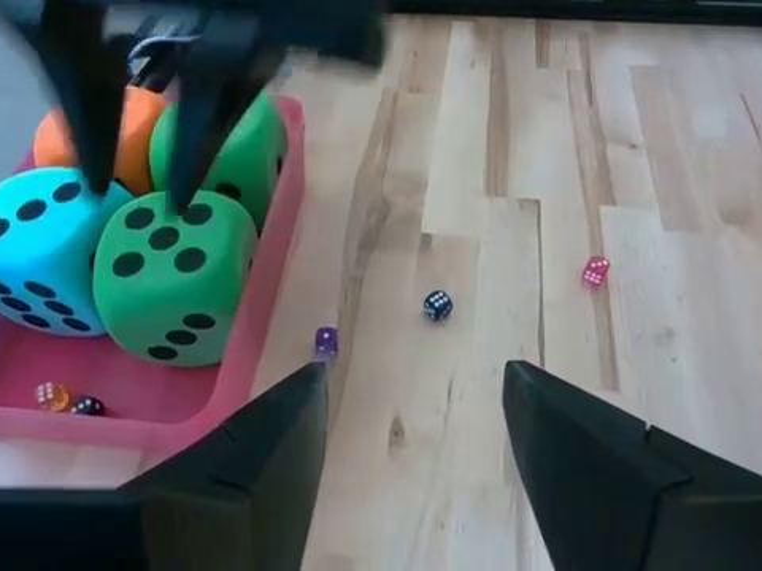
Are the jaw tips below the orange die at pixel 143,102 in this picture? Yes.
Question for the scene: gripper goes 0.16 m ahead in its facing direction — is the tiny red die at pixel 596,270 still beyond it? Yes.
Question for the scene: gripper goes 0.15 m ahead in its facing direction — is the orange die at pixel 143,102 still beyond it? Yes.
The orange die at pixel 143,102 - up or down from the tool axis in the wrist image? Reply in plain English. Nudge it up.
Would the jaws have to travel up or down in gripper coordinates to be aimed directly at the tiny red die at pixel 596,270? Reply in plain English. Go down.
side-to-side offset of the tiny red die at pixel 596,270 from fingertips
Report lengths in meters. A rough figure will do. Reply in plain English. From here, 0.14 m right.
